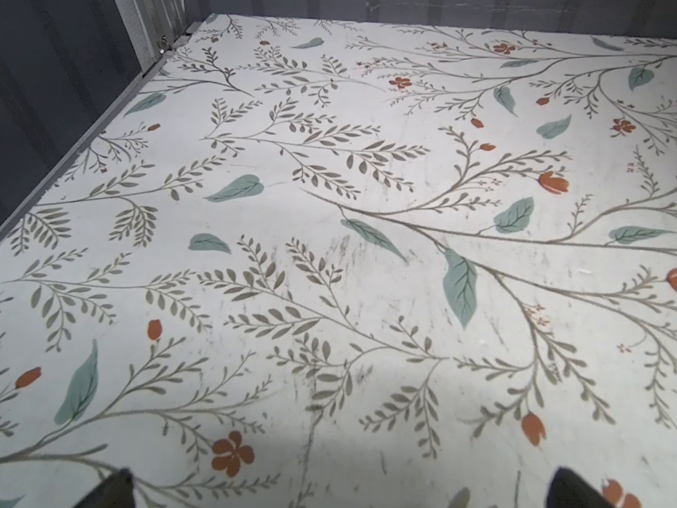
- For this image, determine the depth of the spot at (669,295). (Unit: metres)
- 0.179 m
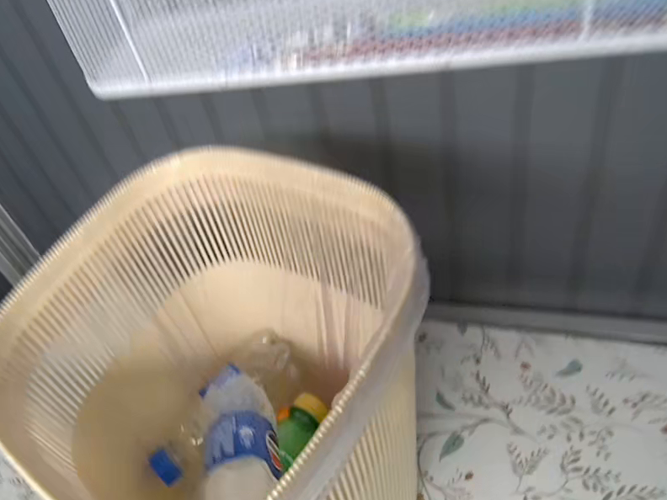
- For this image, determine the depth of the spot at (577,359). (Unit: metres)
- 0.588 m
